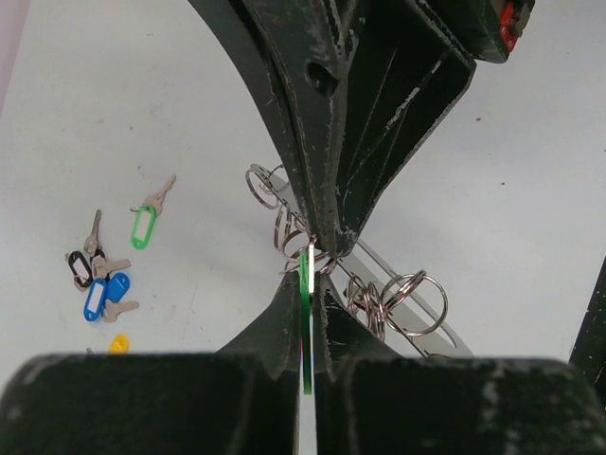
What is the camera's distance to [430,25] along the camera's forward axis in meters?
0.102

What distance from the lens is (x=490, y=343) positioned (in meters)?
0.288

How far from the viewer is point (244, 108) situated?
0.390 meters

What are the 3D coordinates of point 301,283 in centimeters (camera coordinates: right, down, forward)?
(0.0, 1.7, 12.4)

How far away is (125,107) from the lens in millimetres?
458

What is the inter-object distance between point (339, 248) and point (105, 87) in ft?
1.436

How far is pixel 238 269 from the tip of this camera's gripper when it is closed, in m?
0.242

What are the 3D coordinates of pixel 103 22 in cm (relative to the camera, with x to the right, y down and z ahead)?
(-23.4, -24.1, 48.3)

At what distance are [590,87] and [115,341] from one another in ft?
1.585

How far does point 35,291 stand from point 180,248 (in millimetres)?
229

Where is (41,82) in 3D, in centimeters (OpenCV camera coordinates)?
(-33.3, -18.4, 52.3)

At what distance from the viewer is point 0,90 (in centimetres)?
55.2

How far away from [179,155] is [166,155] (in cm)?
1.8

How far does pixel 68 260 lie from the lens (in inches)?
18.84

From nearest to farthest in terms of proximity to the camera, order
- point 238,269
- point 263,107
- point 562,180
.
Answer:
point 263,107
point 562,180
point 238,269

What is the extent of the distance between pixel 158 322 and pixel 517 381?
16.80 inches

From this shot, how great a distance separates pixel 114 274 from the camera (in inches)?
17.56

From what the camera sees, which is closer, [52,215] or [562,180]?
[562,180]

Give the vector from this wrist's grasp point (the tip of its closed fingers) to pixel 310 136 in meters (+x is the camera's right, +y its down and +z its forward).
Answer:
(-0.001, -0.044, -0.039)

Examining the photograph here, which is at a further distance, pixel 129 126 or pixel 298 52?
pixel 129 126

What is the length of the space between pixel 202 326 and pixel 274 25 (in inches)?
13.81

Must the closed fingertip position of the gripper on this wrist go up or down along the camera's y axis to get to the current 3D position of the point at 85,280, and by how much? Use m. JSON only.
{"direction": "down", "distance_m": 0.039}

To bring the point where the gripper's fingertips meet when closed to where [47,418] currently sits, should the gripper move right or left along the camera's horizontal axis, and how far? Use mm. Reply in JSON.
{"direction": "left", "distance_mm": 22}

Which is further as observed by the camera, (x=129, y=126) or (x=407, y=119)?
(x=129, y=126)

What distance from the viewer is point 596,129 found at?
0.270m

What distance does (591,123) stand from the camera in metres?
0.271

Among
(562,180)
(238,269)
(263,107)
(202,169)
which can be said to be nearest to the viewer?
(263,107)
